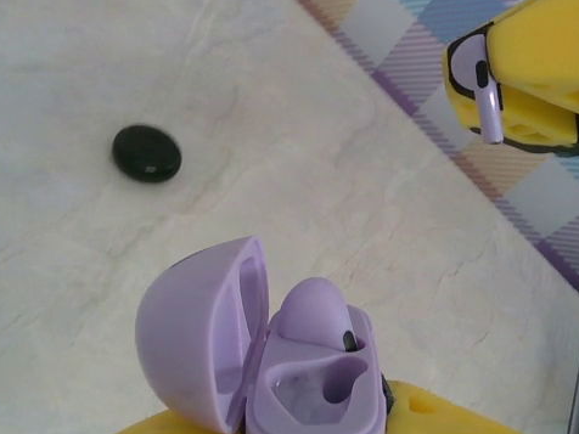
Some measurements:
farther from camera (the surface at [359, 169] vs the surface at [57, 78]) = the surface at [359, 169]
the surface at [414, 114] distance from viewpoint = 0.72 m
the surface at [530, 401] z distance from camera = 0.42 m
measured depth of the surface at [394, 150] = 0.57 m
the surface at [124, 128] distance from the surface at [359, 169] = 0.25 m
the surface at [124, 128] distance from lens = 0.35 m
